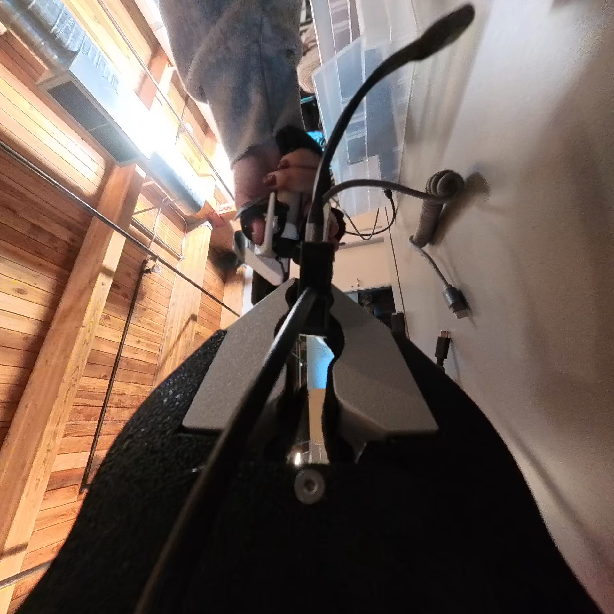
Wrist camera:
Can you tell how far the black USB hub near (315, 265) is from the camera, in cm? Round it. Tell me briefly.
Measured from the camera, the black USB hub near (315, 265) is 10 cm away.
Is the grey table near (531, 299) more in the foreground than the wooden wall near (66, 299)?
Yes.
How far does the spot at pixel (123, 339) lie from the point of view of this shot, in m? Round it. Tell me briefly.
The spot at pixel (123, 339) is at a depth of 2.78 m.
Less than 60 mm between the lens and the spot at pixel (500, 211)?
No.
